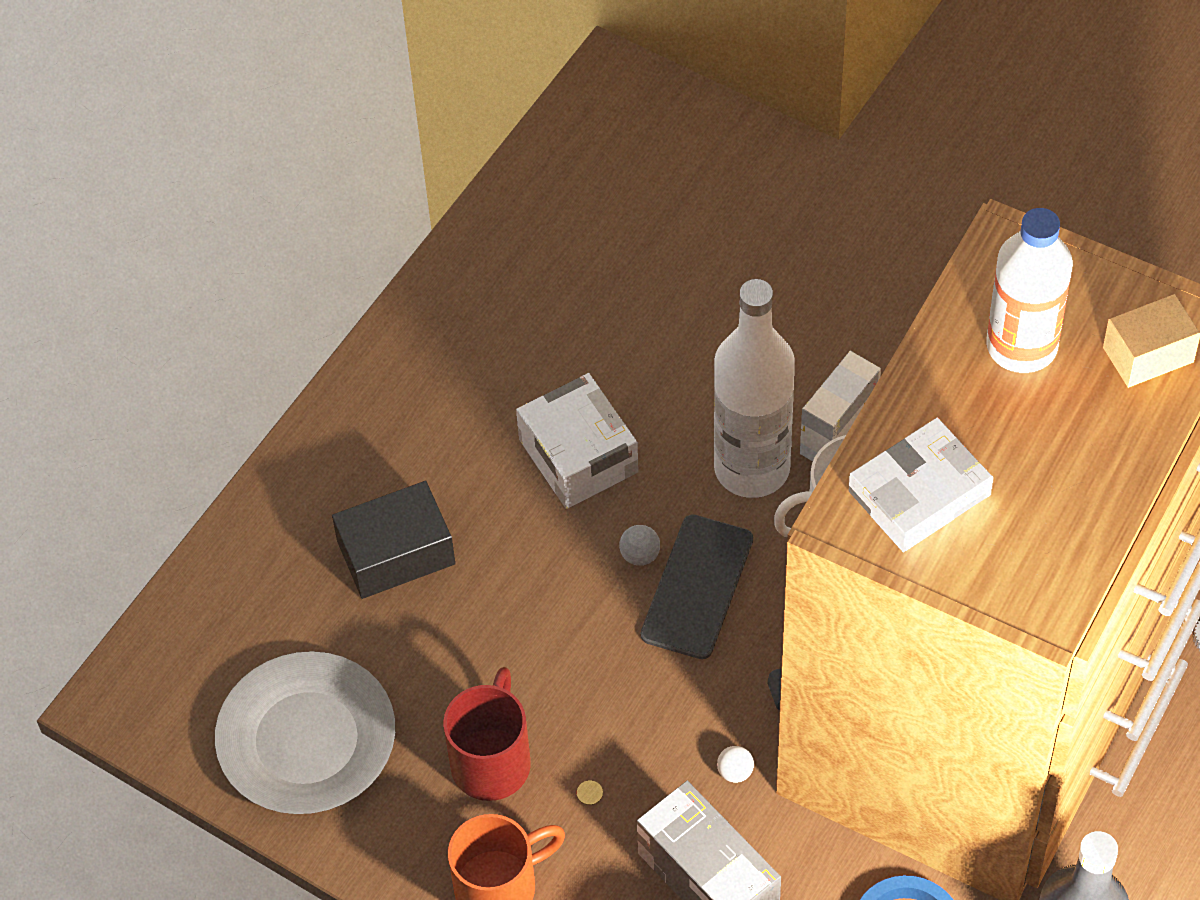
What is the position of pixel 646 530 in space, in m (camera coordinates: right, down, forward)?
(0.045, 0.078, 2.975)

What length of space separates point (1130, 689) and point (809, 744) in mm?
314

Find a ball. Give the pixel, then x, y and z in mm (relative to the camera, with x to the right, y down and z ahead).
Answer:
[735,764], at (126, 292, 2846)

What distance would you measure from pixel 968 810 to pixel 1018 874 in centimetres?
9.6

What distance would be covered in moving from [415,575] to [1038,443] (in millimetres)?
734

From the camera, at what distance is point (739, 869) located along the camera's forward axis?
2744 mm

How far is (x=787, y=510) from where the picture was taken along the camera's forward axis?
292.9 centimetres

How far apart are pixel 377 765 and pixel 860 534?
62.6 centimetres

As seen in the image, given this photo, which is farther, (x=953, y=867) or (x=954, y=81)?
(x=954, y=81)

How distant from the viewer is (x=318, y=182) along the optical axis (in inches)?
162.09

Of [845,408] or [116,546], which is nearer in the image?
[845,408]

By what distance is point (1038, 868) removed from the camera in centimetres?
275.5

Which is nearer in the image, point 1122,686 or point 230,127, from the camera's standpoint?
point 1122,686

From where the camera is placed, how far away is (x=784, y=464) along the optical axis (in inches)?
118.56

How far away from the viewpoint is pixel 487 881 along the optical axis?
9.257 ft

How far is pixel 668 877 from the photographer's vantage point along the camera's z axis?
110.28 inches

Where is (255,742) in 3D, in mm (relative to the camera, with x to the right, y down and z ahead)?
(-327, 277, 2904)

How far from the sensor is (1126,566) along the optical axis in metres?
2.463
